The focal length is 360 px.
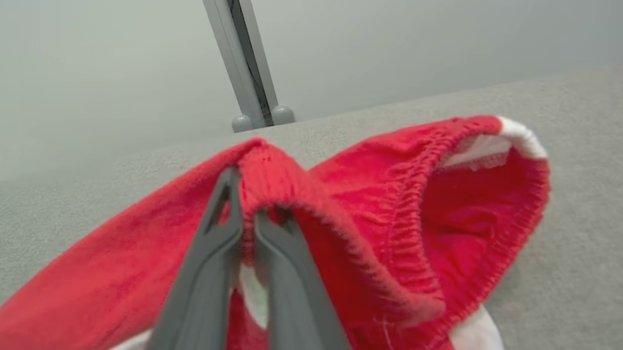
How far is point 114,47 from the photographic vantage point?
1.880 ft

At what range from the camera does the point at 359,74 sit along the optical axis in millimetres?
629

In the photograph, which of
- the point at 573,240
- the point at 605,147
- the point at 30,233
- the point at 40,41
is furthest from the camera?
the point at 40,41

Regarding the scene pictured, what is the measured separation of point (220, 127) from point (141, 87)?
0.16 meters

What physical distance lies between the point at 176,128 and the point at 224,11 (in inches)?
9.42

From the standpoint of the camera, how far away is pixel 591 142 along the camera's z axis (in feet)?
0.82

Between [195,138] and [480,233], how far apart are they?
59.6 cm

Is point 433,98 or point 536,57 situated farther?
point 536,57

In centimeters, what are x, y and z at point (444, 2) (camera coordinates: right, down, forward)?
(19.8, -25.9, 56.5)

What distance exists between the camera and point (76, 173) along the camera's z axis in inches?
14.65

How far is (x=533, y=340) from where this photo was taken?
0.16 meters

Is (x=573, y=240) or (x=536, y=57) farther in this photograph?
(x=536, y=57)

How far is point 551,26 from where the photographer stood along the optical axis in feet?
1.92

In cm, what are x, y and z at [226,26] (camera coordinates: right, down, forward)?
(-13.8, -24.6, 57.3)

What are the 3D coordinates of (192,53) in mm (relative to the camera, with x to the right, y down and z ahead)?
(-203, -210, 591)

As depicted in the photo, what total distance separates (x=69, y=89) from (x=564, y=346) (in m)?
0.75

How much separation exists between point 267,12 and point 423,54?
25.9 cm

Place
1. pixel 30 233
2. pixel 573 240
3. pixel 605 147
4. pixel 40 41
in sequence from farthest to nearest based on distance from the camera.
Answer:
pixel 40 41 > pixel 30 233 > pixel 605 147 > pixel 573 240

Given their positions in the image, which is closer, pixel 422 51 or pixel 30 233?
pixel 30 233

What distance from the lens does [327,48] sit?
60.1cm

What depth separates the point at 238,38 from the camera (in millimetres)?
593

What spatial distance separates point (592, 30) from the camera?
590 mm

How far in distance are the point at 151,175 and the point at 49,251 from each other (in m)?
0.11
